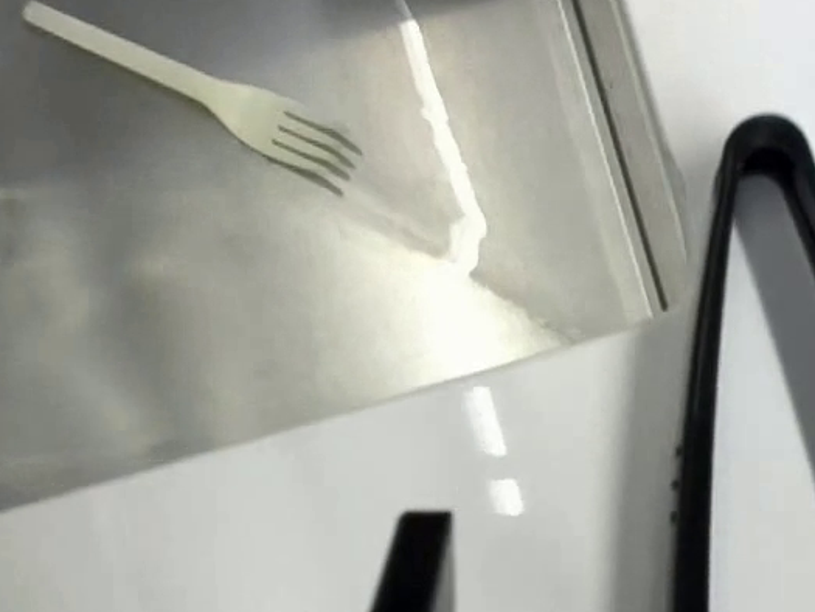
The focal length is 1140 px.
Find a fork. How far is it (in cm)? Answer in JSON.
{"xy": [263, 117], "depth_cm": 47.3}
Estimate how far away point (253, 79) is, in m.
0.476
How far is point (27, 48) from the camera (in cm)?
48.4
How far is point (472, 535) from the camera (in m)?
0.296
